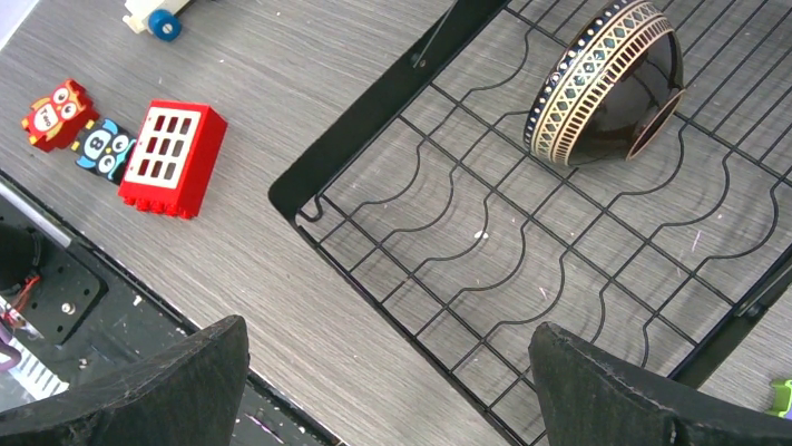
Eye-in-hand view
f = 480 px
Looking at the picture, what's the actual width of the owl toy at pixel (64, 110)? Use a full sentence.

From the image, the width of the owl toy at pixel (64, 110) is estimated at 7.3 cm.

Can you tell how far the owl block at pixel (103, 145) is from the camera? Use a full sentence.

In camera coordinates, the owl block at pixel (103, 145) has a depth of 45.9 cm.

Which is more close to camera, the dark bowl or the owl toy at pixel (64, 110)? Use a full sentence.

Comparing how far the dark bowl and the owl toy at pixel (64, 110) are from the camera, the nearer is the dark bowl.

